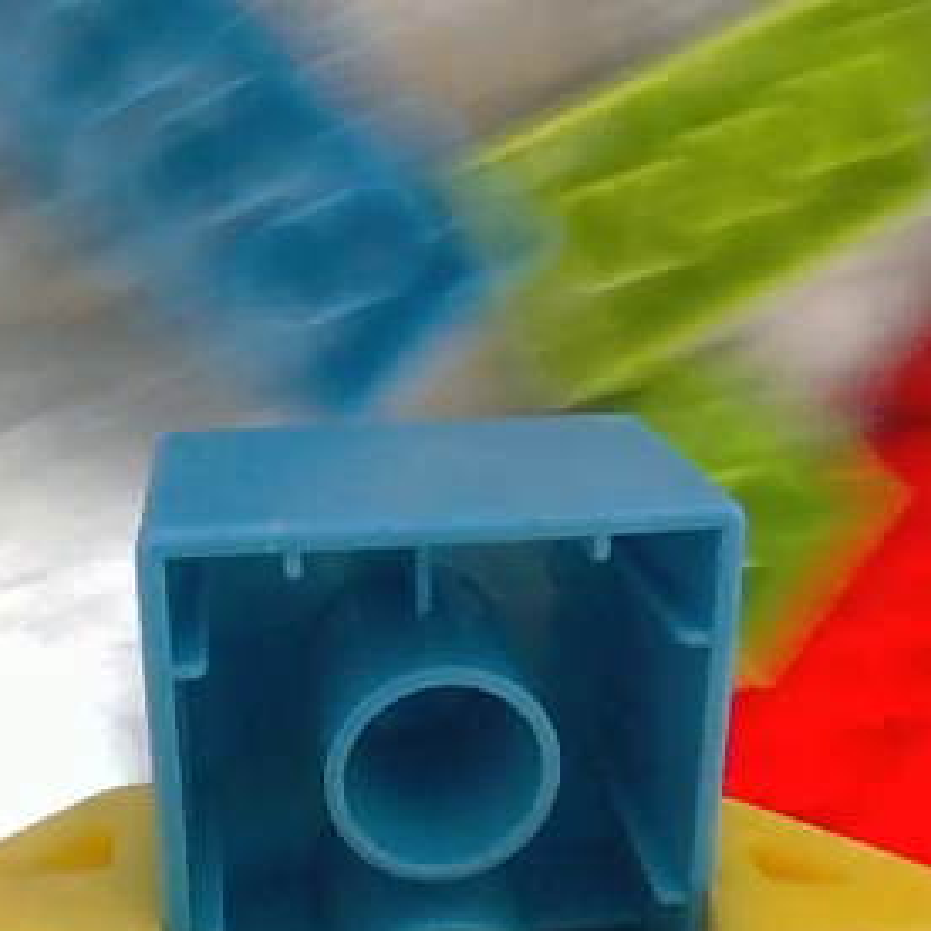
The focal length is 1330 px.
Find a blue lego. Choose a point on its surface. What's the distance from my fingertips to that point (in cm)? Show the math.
Where the fingertips would meet: pixel (433, 877), depth ≈ 9.3 cm
Blue lego: pixel (440, 645), depth ≈ 7.3 cm
Ahead = object depth - fingertip depth = 7.3 - 9.3 = -2.0 cm
Right of the fingertips ≈ 0.0 cm
Down from the fingertips ≈ -2.0 cm
Distance = sqrt(ahead^2 + right^2 + down^2) = sqrt((-2.0)^2 + 0.0^2 + (-2.0)^2) = 2.8 cm
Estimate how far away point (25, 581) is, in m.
0.160
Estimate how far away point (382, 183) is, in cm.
14.7
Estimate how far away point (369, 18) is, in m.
0.168
